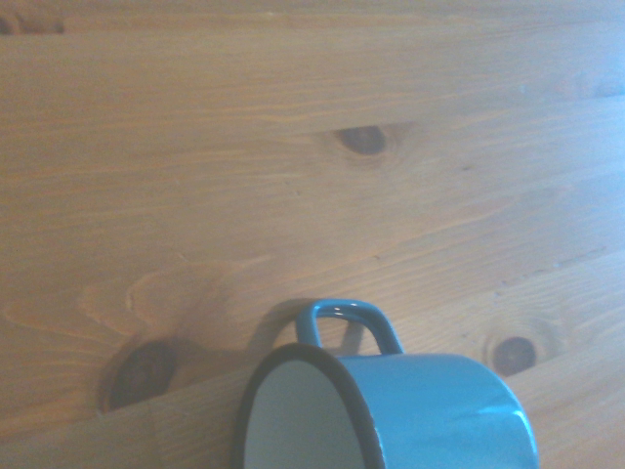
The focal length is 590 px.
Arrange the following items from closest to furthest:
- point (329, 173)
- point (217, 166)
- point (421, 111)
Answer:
point (217, 166), point (329, 173), point (421, 111)

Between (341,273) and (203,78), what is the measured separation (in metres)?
0.10

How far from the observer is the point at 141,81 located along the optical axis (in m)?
0.23

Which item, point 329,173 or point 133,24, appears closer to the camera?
point 133,24

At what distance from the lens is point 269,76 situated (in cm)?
25.2

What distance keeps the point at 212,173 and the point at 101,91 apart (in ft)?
0.17

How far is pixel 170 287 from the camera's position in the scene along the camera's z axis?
0.23 metres

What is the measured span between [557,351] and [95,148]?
260 millimetres

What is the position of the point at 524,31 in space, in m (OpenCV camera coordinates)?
(0.119, -0.116, 0.329)

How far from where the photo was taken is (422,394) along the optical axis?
193 millimetres

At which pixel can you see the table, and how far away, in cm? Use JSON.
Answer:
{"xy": [294, 147], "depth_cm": 25.6}

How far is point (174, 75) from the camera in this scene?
23.3 cm

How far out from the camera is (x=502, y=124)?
1.040ft

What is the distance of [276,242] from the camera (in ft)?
0.82

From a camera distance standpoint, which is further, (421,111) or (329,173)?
(421,111)

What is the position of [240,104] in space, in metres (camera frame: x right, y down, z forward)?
(-0.029, -0.057, 0.245)

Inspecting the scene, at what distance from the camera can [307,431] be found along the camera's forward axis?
0.20 m

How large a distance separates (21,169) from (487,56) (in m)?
0.23
